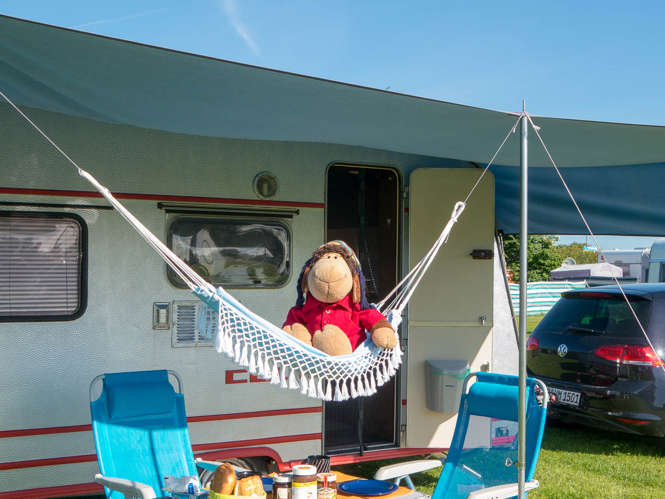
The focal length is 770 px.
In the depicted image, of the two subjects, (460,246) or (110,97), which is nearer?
(110,97)

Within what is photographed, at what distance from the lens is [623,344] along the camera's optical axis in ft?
19.3

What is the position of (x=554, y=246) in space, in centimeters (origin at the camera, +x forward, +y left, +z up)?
(2745, -779, 12)

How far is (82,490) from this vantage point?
3.98 metres

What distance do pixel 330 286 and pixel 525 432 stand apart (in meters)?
1.09

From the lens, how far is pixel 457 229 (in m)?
5.10

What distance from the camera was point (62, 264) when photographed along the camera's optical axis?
4.03 meters

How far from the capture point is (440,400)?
4947 millimetres

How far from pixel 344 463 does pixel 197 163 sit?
2.02 metres

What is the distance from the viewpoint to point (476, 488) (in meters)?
3.64

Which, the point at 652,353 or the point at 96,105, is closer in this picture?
the point at 96,105

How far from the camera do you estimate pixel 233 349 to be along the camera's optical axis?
10.3 feet

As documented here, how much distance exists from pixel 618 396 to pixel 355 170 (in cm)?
262

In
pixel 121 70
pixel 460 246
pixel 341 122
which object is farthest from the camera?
pixel 460 246

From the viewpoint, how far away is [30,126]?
12.9 ft

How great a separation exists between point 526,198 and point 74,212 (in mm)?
2324

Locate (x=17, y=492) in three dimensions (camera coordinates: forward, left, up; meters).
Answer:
(3.84, 1.59, -1.23)

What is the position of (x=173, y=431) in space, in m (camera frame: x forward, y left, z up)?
(3.68, 0.76, -0.87)

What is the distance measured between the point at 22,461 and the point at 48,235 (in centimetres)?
116

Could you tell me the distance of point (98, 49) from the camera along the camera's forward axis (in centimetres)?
266

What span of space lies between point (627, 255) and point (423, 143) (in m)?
19.8

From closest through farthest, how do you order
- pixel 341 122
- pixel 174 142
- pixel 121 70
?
1. pixel 121 70
2. pixel 341 122
3. pixel 174 142

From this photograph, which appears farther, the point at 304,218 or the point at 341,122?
the point at 304,218
